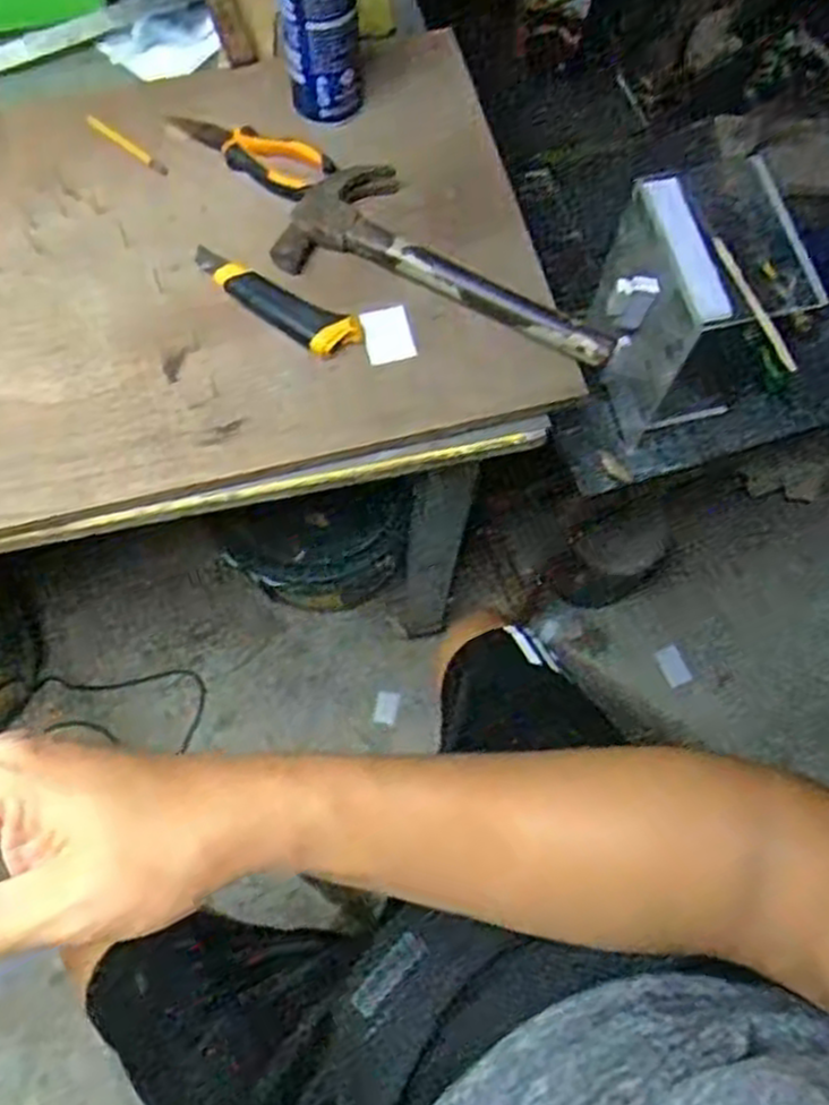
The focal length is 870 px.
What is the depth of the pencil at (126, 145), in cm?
78.5
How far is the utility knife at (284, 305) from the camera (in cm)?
72.5
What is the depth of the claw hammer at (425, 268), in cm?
73.4
